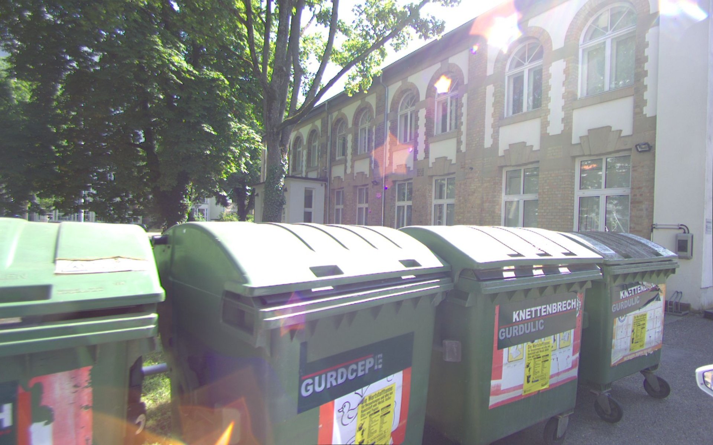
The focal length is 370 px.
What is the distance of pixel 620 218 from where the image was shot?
889 cm

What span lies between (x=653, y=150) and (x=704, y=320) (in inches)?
135

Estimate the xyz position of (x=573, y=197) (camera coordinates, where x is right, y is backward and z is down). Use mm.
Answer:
(5460, -9292, -668)

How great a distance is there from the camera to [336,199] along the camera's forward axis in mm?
19477

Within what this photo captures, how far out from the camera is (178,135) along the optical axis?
42.0 ft

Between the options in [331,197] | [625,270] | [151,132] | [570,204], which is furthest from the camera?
[331,197]

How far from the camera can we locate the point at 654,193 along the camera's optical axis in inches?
301

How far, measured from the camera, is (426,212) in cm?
1341

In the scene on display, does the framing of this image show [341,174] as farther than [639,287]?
Yes

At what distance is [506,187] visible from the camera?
11.4 metres

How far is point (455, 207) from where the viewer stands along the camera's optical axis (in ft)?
39.8

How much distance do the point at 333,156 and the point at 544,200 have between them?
11824mm

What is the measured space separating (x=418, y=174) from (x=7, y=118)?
15097 mm

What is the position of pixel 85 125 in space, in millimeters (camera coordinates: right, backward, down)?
(-10069, -13463, -3547)

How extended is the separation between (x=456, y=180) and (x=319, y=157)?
9812 millimetres

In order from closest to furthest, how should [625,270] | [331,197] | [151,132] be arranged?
[625,270], [151,132], [331,197]

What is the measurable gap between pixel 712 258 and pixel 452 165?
6.82 m

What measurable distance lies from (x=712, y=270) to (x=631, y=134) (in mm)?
3204

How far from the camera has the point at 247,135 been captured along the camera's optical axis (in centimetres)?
1432

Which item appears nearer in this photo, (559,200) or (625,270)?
(625,270)

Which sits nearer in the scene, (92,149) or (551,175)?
(551,175)

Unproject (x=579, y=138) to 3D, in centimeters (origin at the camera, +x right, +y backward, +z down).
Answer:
(538, -893, -203)

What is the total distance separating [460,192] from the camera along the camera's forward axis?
473 inches
